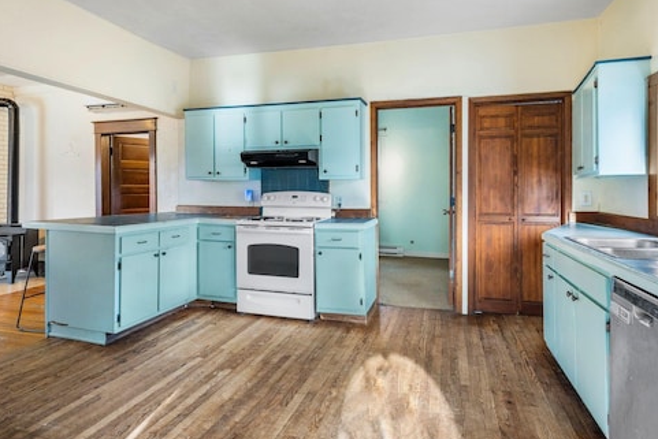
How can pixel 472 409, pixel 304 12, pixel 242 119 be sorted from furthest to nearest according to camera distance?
pixel 242 119 > pixel 304 12 > pixel 472 409

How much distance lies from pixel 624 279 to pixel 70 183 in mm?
5919

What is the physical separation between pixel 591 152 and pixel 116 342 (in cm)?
379

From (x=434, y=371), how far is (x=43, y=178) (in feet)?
18.2

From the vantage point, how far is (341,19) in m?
3.36

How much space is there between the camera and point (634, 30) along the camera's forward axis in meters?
2.76

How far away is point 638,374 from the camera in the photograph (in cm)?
151

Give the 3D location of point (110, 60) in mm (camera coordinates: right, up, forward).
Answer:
(-2000, 1451, 3436)

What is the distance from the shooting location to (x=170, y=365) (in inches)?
108

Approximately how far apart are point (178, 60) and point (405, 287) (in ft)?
12.3

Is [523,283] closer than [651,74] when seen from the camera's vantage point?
No

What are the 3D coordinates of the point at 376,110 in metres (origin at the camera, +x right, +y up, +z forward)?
(0.49, 1.14, 4.00)

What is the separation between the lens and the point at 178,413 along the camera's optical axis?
2175 mm

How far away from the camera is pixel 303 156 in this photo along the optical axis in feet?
12.1

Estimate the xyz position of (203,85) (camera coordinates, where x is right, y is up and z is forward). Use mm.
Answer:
(-1484, 1583, 4477)

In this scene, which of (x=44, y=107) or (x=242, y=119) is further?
(x=44, y=107)

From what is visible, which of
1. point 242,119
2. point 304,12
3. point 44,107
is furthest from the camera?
point 44,107

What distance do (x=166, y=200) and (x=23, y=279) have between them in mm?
2195

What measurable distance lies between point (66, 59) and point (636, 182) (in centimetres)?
434

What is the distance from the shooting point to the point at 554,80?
11.6 feet

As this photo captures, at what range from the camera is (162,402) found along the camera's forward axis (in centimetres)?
228

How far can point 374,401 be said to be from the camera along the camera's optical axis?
2303 millimetres

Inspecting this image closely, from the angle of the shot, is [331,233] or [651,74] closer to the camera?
[651,74]
